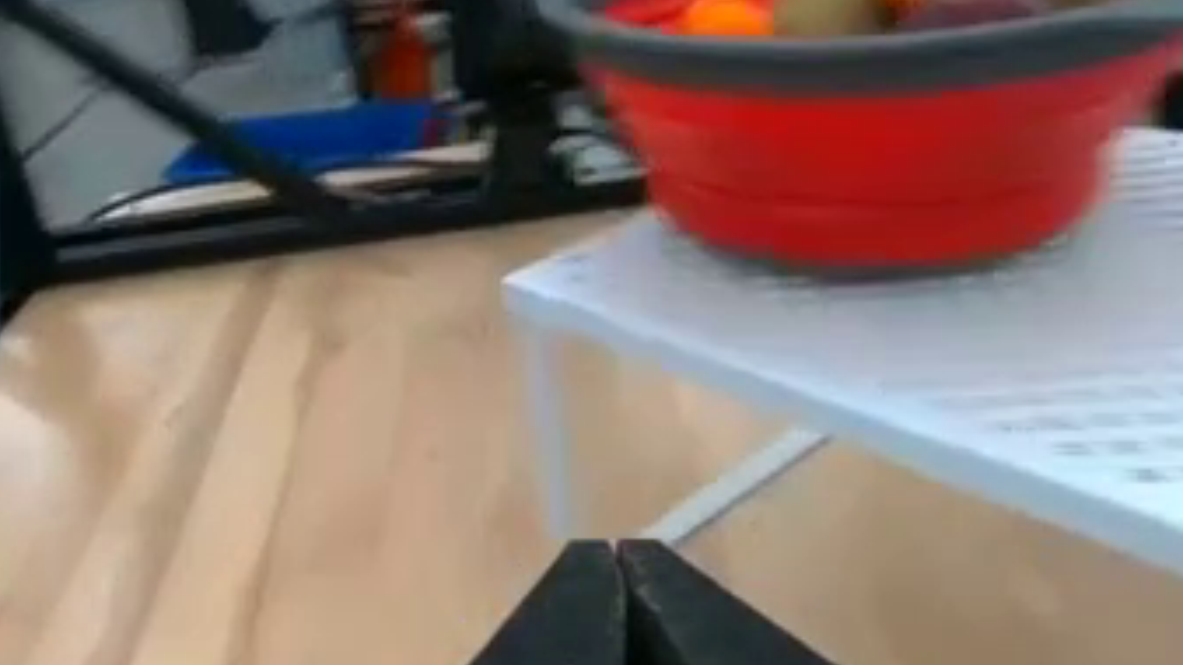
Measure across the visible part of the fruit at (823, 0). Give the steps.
Actual span: about 3.5 cm
Endpoints: (775, 0), (880, 0)
Span in the image = 880 - 775 = 105 px
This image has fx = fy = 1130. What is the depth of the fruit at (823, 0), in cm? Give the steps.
Distance = focal length * actual span / span in the image = 1130 * 3.5 / 105 = 37.7 cm
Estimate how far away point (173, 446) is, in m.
0.583
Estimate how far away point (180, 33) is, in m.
4.781
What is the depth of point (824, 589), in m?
0.425
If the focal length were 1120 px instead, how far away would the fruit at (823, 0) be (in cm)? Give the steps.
Distance = focal length * actual span / span in the image = 1120 * 3.5 / 105 = 37.3 cm
